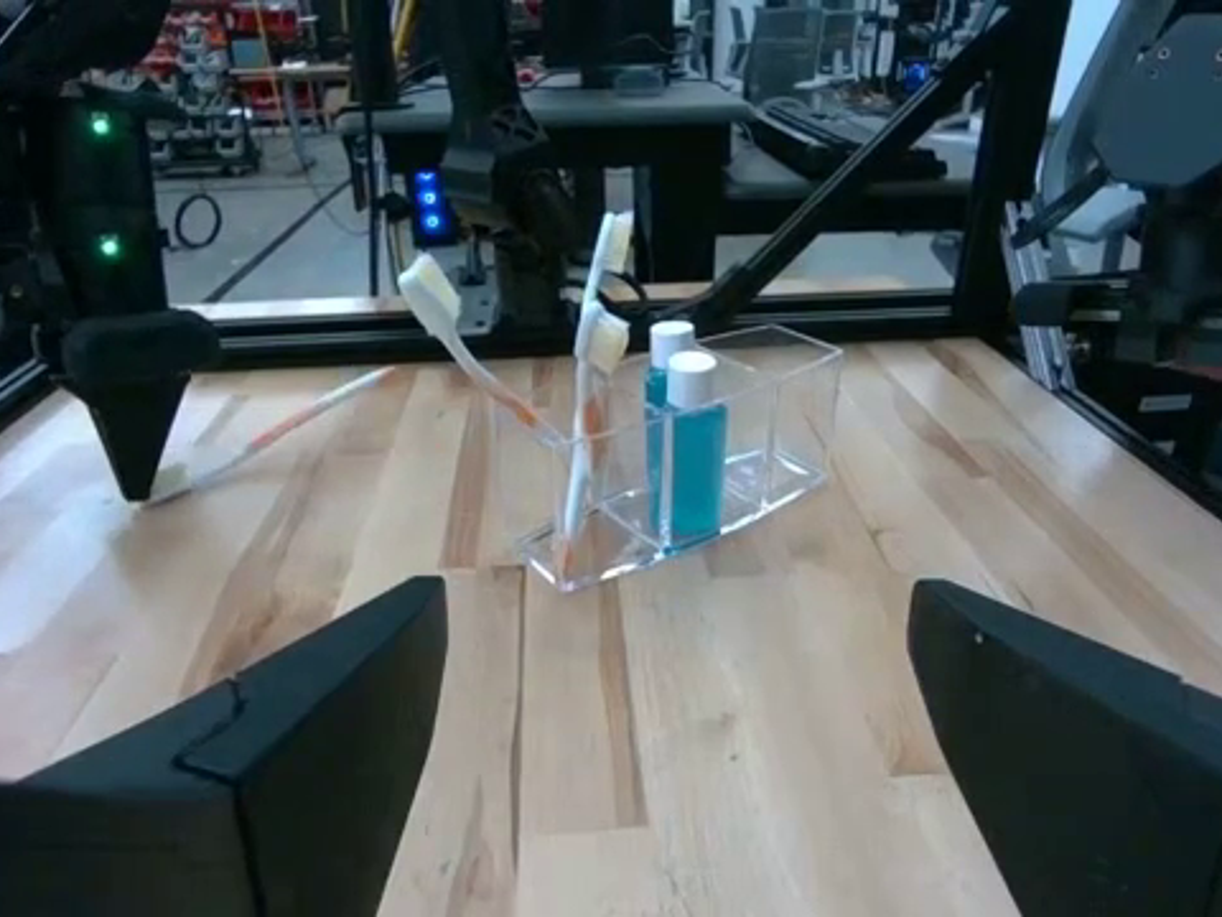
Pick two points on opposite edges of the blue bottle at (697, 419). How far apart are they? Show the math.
True size ≈ 9.6 cm
Edges: (697, 352), (697, 541)
Size in pixels = 541 − 352 = 189 px
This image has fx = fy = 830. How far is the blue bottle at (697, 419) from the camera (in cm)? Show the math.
Depth = focal length × true size / size in pixels = 830 × 9.6 / 189 = 42.2 cm
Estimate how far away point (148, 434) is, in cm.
43.9
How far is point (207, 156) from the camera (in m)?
5.074
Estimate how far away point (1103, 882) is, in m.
0.072
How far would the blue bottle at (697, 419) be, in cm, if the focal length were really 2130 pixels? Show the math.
Depth = focal length × true size / size in pixels = 2130 × 9.6 / 189 = 108.2 cm
